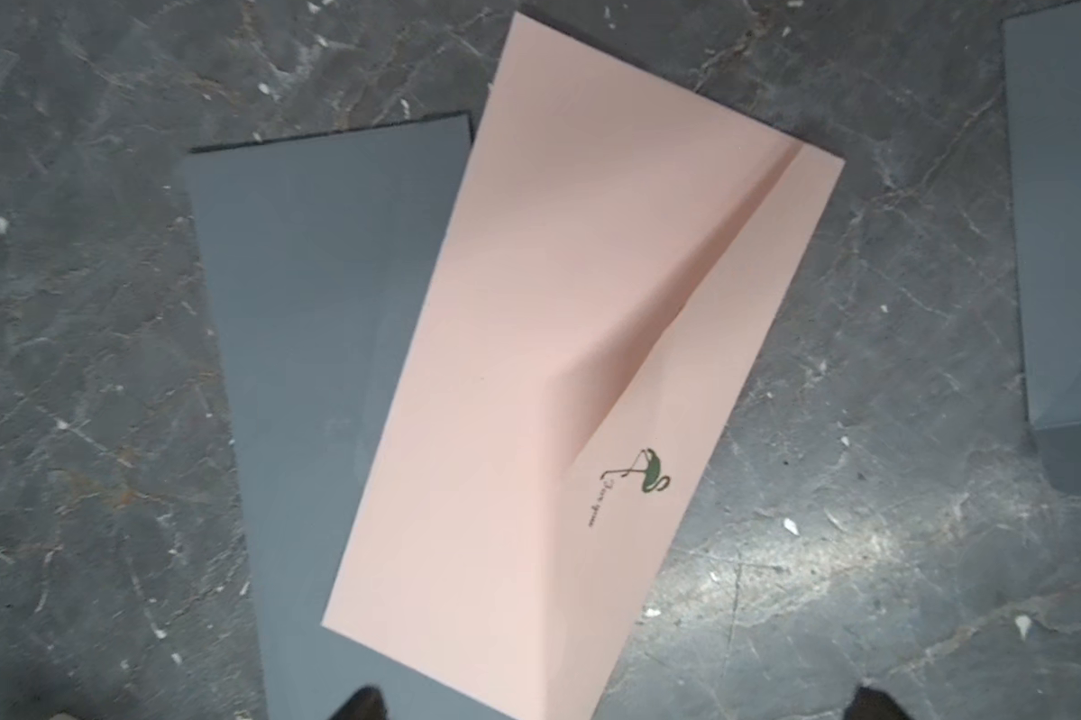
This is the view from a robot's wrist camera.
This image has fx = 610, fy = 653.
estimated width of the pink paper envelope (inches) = 4.3
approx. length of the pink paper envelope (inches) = 8.7
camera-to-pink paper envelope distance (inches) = 7.7
